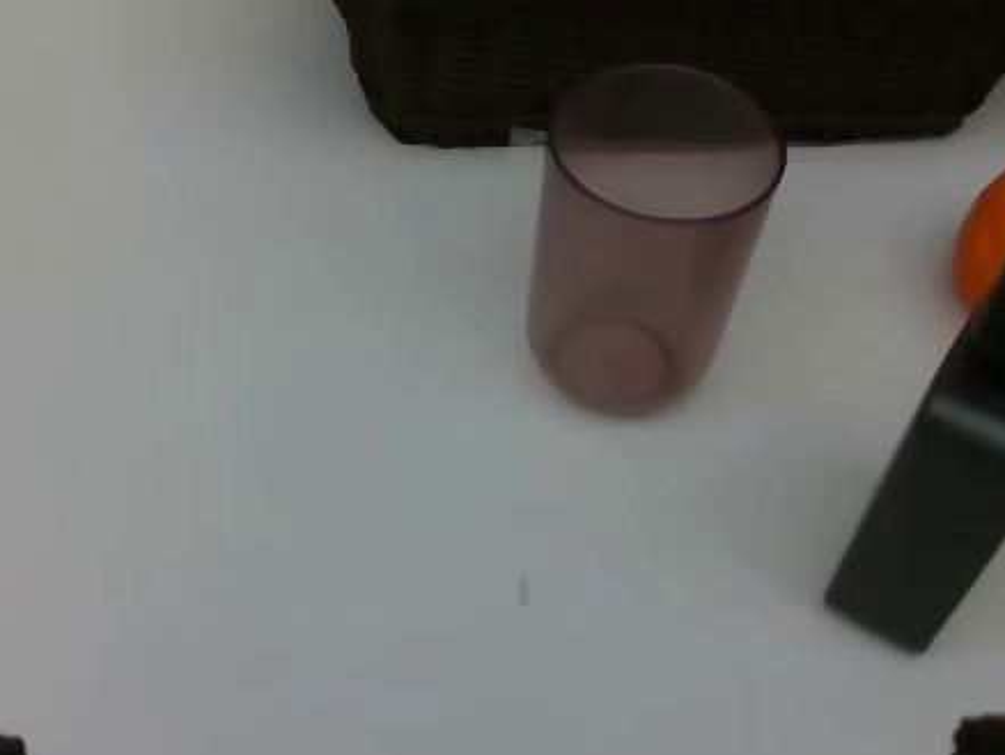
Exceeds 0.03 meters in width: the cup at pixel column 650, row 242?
yes
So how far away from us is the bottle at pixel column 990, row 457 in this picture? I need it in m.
approx. 0.339 meters
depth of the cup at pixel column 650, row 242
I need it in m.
approx. 0.386 meters
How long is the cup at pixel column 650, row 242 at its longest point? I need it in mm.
approx. 112 millimeters
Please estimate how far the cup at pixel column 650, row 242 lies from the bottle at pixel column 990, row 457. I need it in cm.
approx. 10.6 centimeters
